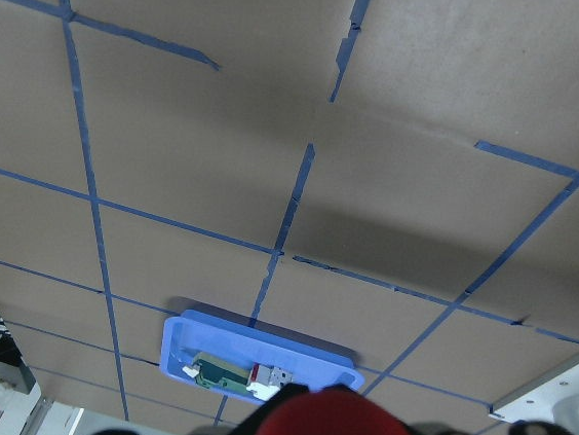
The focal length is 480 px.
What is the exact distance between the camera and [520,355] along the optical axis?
674 mm

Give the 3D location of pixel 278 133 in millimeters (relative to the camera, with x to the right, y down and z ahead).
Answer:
(-10, -81, 461)

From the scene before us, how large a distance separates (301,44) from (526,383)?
62.4 cm

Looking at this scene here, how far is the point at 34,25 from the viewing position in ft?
1.385

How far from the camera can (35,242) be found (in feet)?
2.272

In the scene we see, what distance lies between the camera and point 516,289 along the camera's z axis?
0.568 metres

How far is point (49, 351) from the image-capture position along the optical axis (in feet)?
3.325

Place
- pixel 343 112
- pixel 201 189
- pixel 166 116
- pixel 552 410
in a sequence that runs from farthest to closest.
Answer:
1. pixel 552 410
2. pixel 201 189
3. pixel 166 116
4. pixel 343 112

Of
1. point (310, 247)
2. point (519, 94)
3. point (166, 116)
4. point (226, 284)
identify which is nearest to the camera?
point (519, 94)

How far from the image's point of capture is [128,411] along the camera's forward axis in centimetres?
122.7

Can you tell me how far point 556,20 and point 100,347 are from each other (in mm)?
919

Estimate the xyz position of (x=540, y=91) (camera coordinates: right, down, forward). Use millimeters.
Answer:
(198, -100, 383)

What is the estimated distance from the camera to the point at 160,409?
45.67 inches

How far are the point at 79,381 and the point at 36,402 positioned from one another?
13.45 inches

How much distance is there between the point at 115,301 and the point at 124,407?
0.568 metres

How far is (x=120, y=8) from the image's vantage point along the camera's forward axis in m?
0.396

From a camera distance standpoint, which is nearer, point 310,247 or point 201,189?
point 201,189

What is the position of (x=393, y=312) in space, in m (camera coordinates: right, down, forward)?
(0.142, 0.129, 0.652)

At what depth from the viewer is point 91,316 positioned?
845 mm

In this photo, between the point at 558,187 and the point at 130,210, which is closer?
the point at 558,187

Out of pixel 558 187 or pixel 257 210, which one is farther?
pixel 257 210

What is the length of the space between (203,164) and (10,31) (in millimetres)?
213

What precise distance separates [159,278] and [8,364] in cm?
77.4
